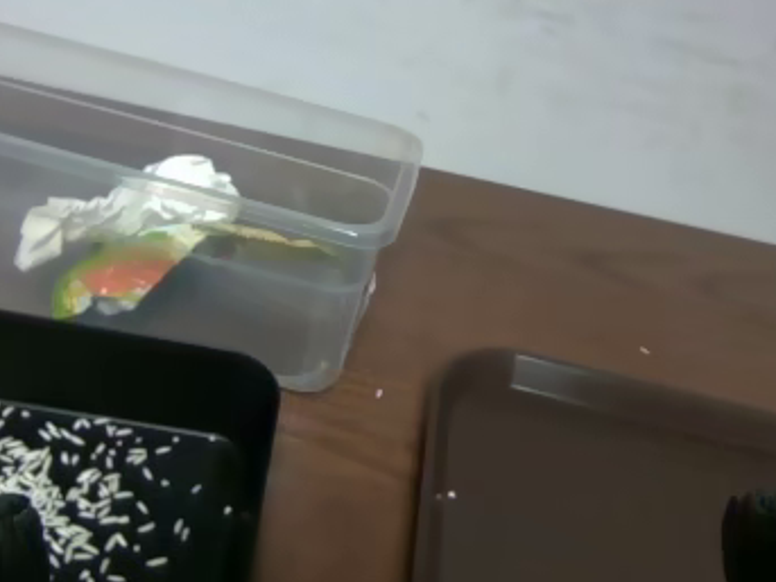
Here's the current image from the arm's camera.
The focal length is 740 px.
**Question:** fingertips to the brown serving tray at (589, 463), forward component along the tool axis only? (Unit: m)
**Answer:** Around 0.207 m

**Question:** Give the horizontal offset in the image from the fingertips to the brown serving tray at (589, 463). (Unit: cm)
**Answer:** Right 10.0 cm

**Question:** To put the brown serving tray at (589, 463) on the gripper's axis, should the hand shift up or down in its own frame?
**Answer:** Down

